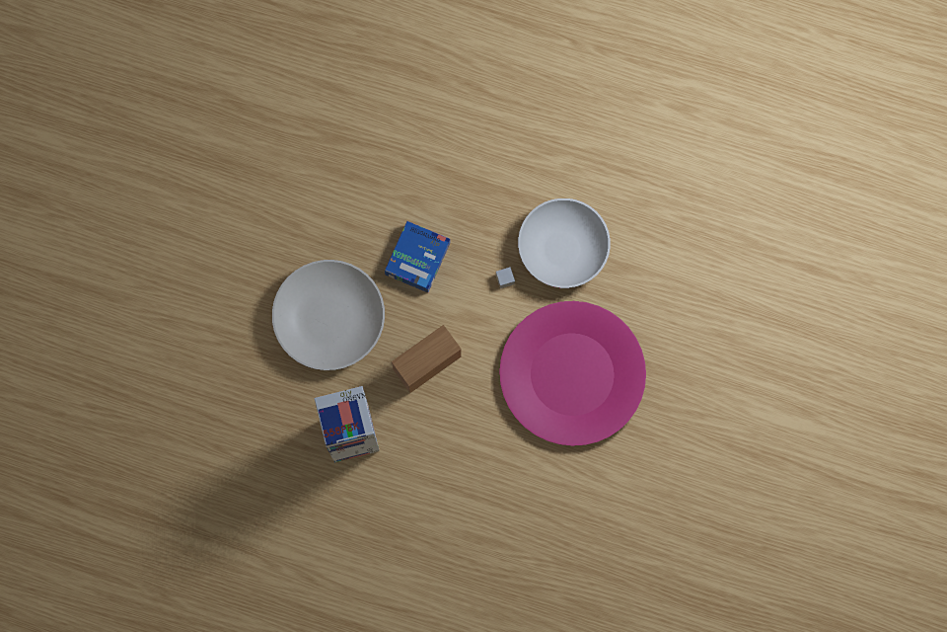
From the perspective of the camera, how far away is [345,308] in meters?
2.640

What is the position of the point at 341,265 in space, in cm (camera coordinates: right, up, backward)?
(-19.7, 7.6, -262.8)

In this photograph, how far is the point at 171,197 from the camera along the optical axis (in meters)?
2.674

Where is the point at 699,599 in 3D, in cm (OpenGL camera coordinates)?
(33.1, -41.4, -256.5)

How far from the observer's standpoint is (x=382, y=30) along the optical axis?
2.733 meters

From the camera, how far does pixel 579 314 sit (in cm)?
263.3

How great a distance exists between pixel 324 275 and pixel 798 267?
0.719 metres

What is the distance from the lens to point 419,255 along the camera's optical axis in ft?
8.638

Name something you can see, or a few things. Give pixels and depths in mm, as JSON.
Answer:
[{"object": "box", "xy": [346, 424], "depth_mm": 2414}, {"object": "plate", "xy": [572, 373], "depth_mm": 2625}]

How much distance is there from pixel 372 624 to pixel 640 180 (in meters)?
0.783

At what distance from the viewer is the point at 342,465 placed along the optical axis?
102.24 inches

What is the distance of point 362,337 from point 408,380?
11.9 cm

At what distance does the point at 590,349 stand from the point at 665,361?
114 mm

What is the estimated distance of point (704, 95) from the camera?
8.919 ft

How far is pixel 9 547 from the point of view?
256.6 centimetres
